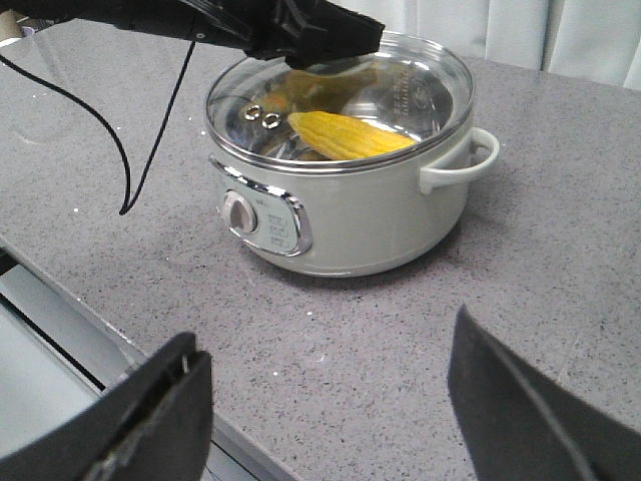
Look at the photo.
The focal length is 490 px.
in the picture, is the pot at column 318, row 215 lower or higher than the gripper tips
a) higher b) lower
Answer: a
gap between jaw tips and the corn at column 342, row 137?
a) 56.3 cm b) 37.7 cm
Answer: b
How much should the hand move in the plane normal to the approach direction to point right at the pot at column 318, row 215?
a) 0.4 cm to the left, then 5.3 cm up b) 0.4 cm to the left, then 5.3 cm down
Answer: b
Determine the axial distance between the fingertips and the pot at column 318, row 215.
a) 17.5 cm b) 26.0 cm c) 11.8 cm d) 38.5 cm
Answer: b
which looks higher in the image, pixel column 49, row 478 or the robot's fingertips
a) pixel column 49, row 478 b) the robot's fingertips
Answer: b
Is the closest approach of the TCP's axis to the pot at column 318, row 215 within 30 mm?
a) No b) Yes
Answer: a
